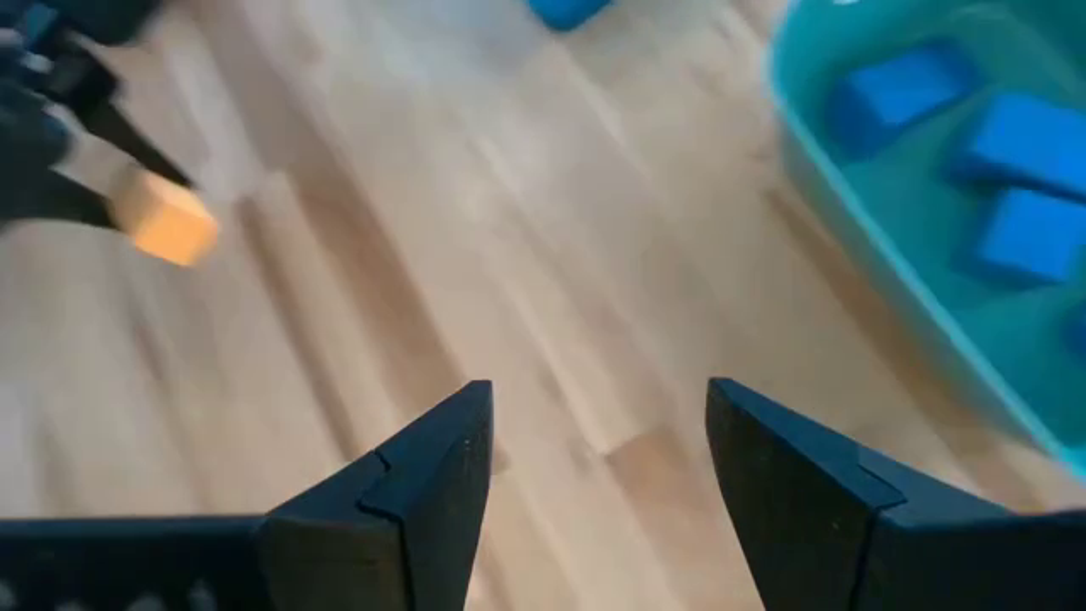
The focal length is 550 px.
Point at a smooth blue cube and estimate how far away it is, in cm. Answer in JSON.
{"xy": [1035, 236], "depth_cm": 20.8}
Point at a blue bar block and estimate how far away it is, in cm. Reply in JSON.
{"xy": [895, 92], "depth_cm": 23.7}
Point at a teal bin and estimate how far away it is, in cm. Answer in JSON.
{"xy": [903, 218], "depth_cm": 25.1}
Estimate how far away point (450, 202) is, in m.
0.311
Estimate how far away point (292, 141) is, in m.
0.342
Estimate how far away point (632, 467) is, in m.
0.270
